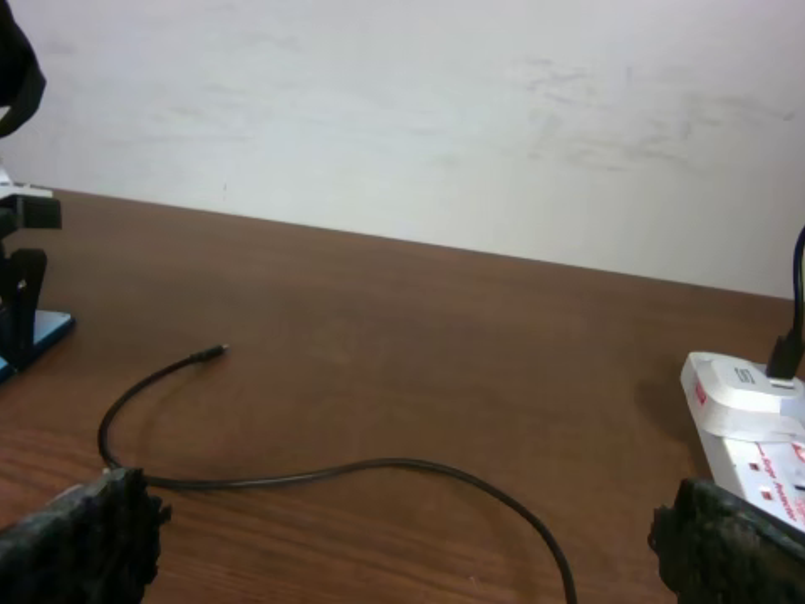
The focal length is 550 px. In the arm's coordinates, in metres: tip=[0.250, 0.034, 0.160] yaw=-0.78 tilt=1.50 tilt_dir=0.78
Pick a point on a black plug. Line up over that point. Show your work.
Black plug: pixel (785, 356)
Going straight down, the gripper lands: below the picture
Offset right in the picture ≈ 0.238 m
Offset up in the picture ≈ 0.214 m
Picture right, in the arm's axes = (cos(yaw), sin(yaw)) = (cos(-0.78), sin(-0.78)) = (0.711, -0.703)
Picture up, in the arm's axes = (-sin(yaw), cos(yaw)) = (0.703, 0.711)
Move = offset right × picture right + offset up × picture up = 0.238 × (0.711, -0.703) + 0.214 × (0.703, 0.711) = (0.320, -0.015) m
New position = tip + move = (0.250, 0.034) + (0.320, -0.015) = (0.570, 0.019) m
Length of the move = √(0.320² + (-0.015)²) = 0.320 m
Lined up to begin with (within 0.02 m)? 0.320 ≥ 0.02, so no
